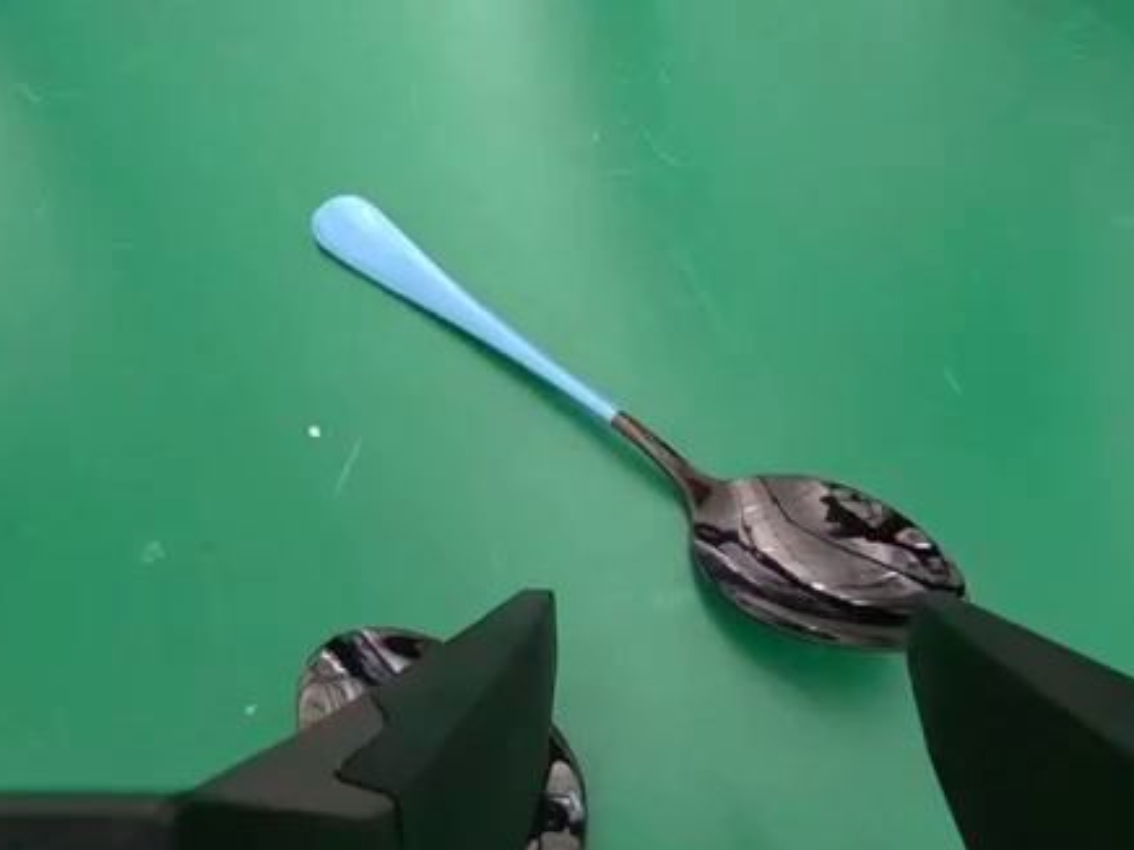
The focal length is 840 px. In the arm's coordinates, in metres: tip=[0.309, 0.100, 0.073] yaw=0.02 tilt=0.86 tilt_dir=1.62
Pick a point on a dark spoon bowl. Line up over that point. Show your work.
Dark spoon bowl: at (347, 666)
Spot straight below the gripper: (717, 738)
Offset right in the image ≈ -0.068 m
Offset up in the image ≈ 0.005 m
Image right, in the arm's axes = (cos(yaw), sin(yaw)) = (cos(0.02), sin(0.02)) = (1.000, 0.020)
Image up, in the arm's axes = (-sin(yaw), cos(yaw)) = (-0.020, 1.000)
Move = offset right * image right + offset up * image up = -0.068 * (1.000, 0.020) + 0.005 * (-0.020, 1.000) = (-0.068, 0.004) m
Target = tip + move = (0.309, 0.100) + (-0.068, 0.004) = (0.241, 0.104) m
Distance to move = sqrt((-0.068)^2 + 0.004^2) = 0.068 m
Lined up to begin with (within 0.02 m)? 0.068 >= 0.02, so no
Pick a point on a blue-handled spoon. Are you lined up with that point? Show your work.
Blue-handled spoon: at (599, 414)
Spot straight below the gripper: (717, 738)
Offset right in the image ≈ -0.026 m
Offset up in the image ≈ 0.078 m
Image right, in the arm's axes = (cos(yaw), sin(yaw)) = (cos(0.02), sin(0.02)) = (1.000, 0.020)
Image up, in the arm's axes = (-sin(yaw), cos(yaw)) = (-0.020, 1.000)
Move = offset right * image right + offset up * image up = -0.026 * (1.000, 0.020) + 0.078 * (-0.020, 1.000) = (-0.028, 0.077) m
Target = tip + move = (0.309, 0.100) + (-0.028, 0.077) = (0.281, 0.177) m
Distance to move = sqrt((-0.028)^2 + 0.077^2) = 0.082 m
Lined up (within 0.02 m)? 0.082 >= 0.02, so no
